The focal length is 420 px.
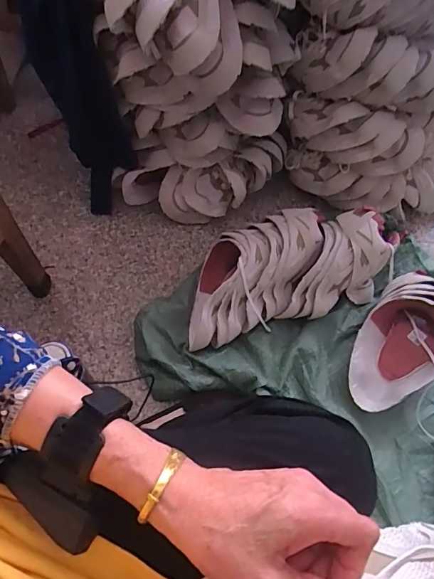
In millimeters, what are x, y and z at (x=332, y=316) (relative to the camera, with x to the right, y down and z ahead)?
(249, 59, 906)

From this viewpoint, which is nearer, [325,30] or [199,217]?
[325,30]

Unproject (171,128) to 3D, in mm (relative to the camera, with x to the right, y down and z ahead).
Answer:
(-104, -366, 954)

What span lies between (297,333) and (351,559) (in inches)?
24.52

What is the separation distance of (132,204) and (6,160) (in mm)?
473

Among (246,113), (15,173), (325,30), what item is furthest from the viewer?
(15,173)

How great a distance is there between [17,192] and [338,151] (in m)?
0.859

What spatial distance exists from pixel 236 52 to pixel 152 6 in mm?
152

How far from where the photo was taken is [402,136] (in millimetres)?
977

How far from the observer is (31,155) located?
1.270m

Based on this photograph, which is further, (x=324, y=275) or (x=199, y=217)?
(x=199, y=217)

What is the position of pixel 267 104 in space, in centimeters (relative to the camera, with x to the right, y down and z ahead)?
(10.3, -38.0, 86.5)

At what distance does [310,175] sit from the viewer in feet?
3.547

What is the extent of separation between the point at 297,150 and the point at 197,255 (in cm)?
35.8

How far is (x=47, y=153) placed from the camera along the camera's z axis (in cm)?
126.3

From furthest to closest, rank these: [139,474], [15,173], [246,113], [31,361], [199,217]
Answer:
1. [15,173]
2. [199,217]
3. [246,113]
4. [31,361]
5. [139,474]

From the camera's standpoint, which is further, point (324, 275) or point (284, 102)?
point (284, 102)

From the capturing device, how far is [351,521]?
0.855ft

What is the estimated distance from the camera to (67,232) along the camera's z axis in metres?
1.049

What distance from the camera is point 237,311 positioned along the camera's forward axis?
2.723 feet

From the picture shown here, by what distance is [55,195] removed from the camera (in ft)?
3.749

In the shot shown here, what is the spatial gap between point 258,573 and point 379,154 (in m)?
0.996

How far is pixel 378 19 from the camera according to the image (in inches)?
29.23
